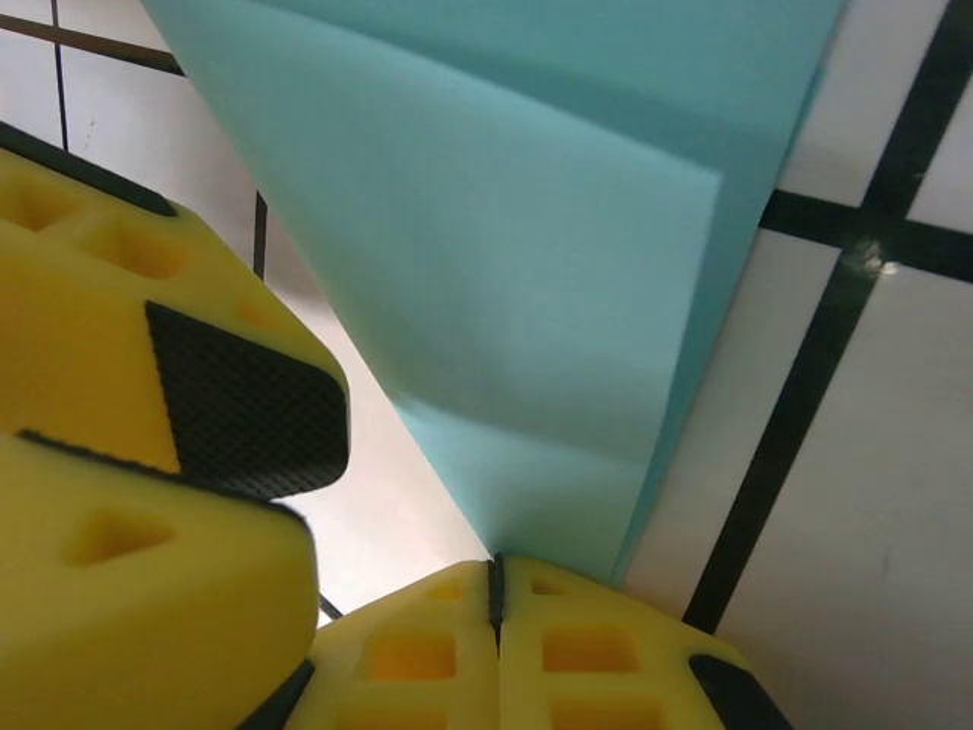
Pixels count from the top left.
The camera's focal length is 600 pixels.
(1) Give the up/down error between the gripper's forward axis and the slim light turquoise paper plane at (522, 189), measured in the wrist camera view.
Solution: 59 mm up
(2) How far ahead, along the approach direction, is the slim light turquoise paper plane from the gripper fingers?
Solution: 9 mm
